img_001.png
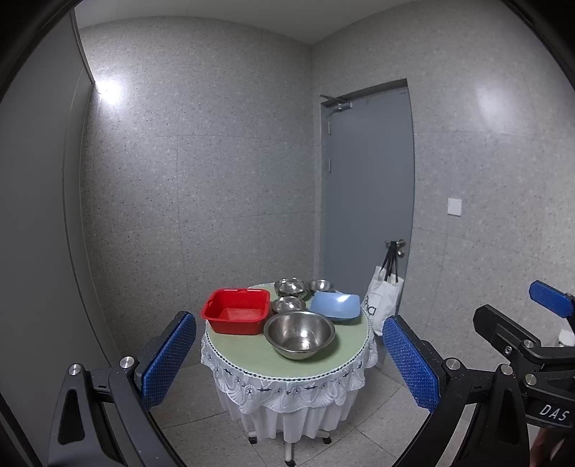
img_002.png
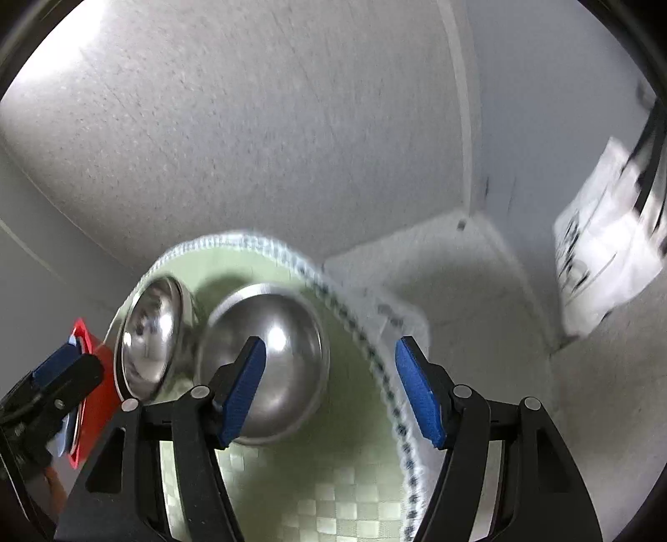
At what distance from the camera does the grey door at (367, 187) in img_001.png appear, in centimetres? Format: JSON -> {"estimate_cm": 165.5}
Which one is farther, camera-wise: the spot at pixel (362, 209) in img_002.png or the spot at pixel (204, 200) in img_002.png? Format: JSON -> {"estimate": "spot at pixel (362, 209) in img_002.png"}
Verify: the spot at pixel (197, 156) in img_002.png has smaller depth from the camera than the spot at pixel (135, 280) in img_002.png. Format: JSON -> {"estimate": true}
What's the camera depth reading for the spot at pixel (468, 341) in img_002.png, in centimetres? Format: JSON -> {"estimate_cm": 90.8}
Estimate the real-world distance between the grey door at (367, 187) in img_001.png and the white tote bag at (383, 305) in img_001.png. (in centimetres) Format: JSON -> {"estimate_cm": 91.6}
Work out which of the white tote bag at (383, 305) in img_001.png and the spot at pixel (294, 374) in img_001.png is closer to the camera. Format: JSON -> {"estimate": "spot at pixel (294, 374) in img_001.png"}
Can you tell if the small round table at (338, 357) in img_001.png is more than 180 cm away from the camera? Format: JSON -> {"estimate": false}
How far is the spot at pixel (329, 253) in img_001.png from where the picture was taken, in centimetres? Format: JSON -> {"estimate_cm": 215.4}
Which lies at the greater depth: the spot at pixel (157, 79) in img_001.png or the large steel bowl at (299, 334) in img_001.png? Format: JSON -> {"estimate": "spot at pixel (157, 79) in img_001.png"}
